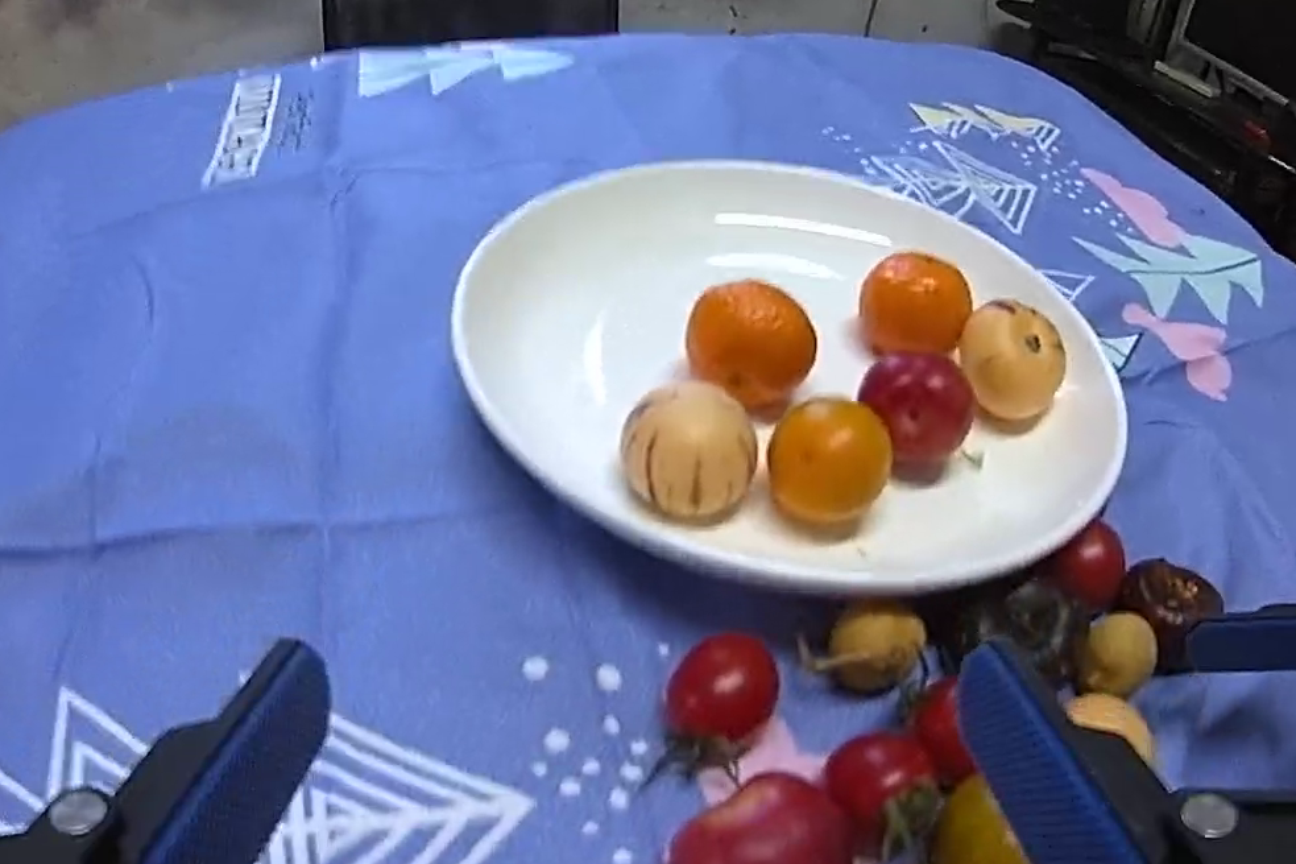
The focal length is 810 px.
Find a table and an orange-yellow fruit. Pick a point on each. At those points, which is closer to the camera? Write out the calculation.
Table: pixel (115, 371), depth ≈ 27.6 cm
Orange-yellow fruit: pixel (829, 459), depth ≈ 23.1 cm
Depths: 23.1 < 27.6
Closer to the camera: orange-yellow fruit
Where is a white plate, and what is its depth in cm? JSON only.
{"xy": [563, 318], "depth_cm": 31.9}
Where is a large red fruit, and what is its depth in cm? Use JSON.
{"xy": [761, 859], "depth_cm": 14.7}
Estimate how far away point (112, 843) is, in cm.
6.1
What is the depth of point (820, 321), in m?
0.339
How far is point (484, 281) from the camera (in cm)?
29.8
